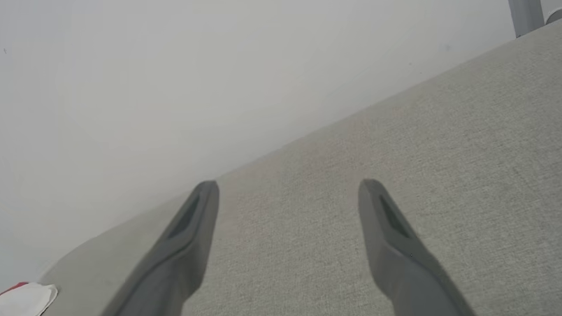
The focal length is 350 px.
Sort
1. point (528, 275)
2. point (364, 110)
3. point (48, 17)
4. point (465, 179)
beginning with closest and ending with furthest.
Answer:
1. point (528, 275)
2. point (465, 179)
3. point (364, 110)
4. point (48, 17)

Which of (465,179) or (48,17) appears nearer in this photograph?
(465,179)

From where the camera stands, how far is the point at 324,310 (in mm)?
266

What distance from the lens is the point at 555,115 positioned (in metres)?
0.274

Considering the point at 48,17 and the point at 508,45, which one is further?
the point at 48,17

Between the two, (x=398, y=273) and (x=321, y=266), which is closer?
(x=398, y=273)

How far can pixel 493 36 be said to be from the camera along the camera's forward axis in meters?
0.541

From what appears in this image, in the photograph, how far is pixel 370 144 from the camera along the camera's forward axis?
1.234 ft

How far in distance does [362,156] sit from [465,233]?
0.139 metres

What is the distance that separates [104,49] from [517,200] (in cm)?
61.9

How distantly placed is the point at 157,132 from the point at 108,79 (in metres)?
0.131

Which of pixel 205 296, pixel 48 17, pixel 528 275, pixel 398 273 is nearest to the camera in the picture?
pixel 398 273

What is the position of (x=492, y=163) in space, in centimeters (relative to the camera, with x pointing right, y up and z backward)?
(16.7, -0.5, -27.3)

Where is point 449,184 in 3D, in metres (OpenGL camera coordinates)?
(0.136, -0.022, -0.280)

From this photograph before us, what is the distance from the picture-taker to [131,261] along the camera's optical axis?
1.589ft

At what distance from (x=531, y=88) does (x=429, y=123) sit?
9.4 cm

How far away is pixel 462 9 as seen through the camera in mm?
522

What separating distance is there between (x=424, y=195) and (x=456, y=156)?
48 millimetres

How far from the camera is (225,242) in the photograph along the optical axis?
1.264 ft

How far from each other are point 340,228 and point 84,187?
0.663 m

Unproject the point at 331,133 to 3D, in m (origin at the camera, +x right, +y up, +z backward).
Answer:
(0.065, 0.032, -0.442)

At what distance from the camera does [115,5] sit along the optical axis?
53.7cm

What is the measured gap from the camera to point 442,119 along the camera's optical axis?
344mm
